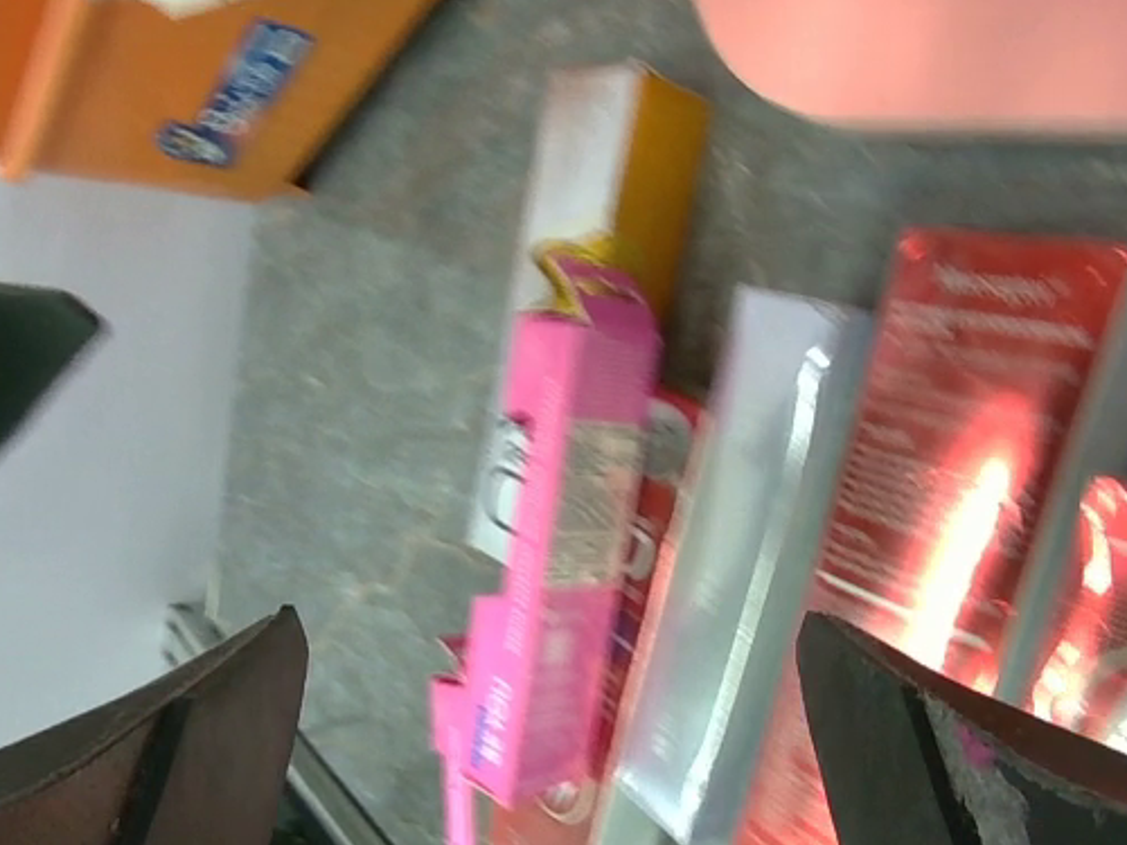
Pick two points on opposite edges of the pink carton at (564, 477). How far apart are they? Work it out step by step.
Real span: about 18.0 cm
Edges: (512, 806), (599, 265)
Span in pixels = sqrt((599 - 512)^2 + (806 - 265)^2) = 548 px
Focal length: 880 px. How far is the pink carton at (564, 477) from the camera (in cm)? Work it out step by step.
Depth = focal length * real span / span in pixels = 880 * 18.0 / 548 = 28.9 cm
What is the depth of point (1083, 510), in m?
0.19
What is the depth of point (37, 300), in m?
0.21
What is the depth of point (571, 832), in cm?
32.1
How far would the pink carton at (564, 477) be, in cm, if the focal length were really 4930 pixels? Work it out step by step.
Depth = focal length * real span / span in pixels = 4930 * 18.0 / 548 = 161.9 cm
